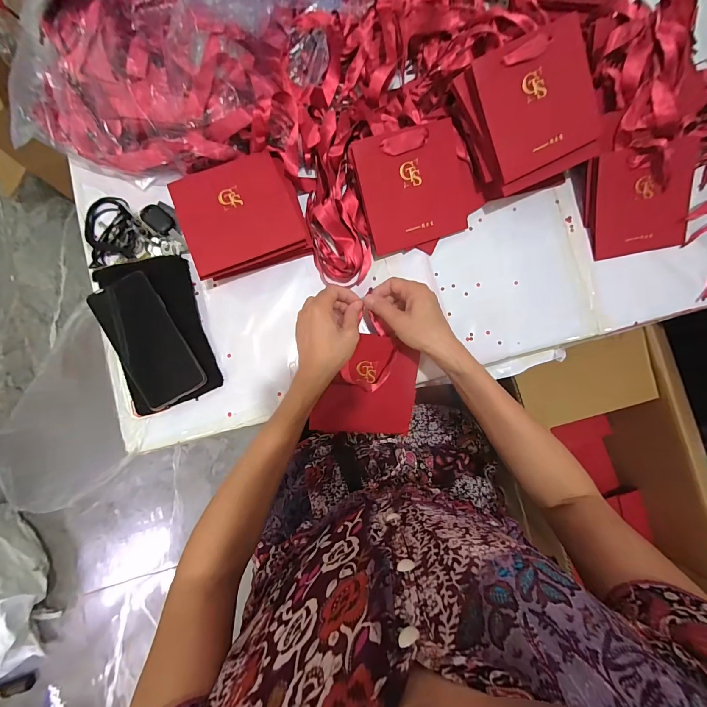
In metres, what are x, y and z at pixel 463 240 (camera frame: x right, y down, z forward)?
(0.160, -0.165, 0.482)

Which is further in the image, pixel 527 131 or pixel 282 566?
pixel 527 131

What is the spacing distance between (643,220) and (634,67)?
0.188 metres

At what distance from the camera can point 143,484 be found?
1.185 meters

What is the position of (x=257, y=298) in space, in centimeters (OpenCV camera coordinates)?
(-13.4, -7.8, 46.6)

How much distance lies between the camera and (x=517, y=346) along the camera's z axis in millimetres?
470

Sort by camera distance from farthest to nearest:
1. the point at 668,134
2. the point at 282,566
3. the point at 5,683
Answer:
1. the point at 5,683
2. the point at 668,134
3. the point at 282,566

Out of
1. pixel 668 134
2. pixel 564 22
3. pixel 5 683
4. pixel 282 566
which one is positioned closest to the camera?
pixel 282 566

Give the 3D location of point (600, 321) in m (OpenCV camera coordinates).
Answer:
(0.359, -0.046, 0.481)

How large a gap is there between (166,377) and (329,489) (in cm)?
25.6

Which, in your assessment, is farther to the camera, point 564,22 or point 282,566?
point 564,22

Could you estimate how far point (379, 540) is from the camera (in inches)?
10.55

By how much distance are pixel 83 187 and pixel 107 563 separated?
53.01 inches

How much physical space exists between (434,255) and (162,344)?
388 mm

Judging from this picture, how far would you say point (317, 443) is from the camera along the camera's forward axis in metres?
0.542

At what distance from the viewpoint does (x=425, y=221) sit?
458 mm

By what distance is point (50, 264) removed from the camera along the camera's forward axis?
1236 millimetres

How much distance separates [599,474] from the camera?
0.870 m

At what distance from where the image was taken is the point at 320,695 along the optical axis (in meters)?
0.174

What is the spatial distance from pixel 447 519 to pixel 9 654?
1.630 metres

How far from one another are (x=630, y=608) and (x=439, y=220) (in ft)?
1.438

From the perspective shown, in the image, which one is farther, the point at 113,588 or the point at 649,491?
the point at 113,588

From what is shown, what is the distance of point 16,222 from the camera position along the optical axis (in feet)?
3.953
